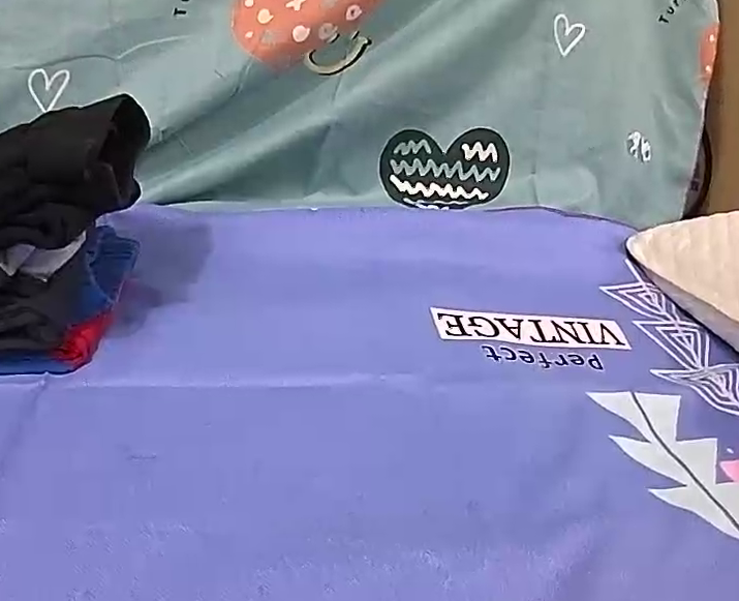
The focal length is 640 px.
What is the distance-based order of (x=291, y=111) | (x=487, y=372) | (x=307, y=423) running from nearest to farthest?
(x=307, y=423)
(x=487, y=372)
(x=291, y=111)

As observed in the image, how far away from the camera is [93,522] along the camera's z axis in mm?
262

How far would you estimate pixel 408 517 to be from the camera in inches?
11.53

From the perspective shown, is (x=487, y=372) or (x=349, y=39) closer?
(x=487, y=372)

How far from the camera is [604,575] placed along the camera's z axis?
265 mm

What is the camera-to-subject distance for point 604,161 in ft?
2.400

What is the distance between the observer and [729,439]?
1.341 ft

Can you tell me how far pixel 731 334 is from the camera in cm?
50.1

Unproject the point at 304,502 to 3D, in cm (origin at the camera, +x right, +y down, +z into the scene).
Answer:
(-3.0, 9.7, 29.5)

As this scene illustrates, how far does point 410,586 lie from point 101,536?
0.141 metres

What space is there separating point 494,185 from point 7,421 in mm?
569

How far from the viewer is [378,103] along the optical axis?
25.77 inches

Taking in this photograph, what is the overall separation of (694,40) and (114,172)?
0.711 m

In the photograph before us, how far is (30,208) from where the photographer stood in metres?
0.338

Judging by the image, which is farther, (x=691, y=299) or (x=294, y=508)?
(x=691, y=299)

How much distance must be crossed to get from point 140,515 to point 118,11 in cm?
51.1

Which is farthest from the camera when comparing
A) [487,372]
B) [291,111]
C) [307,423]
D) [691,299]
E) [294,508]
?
[291,111]

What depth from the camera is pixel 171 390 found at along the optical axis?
1.226 ft

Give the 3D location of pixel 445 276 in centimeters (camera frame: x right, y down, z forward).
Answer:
(6.6, -2.2, 54.7)

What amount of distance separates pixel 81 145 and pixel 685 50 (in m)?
0.715

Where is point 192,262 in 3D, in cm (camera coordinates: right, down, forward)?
(-14.5, -3.4, 51.8)

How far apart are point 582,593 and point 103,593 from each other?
20.9 centimetres

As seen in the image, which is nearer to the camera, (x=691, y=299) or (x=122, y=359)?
(x=122, y=359)
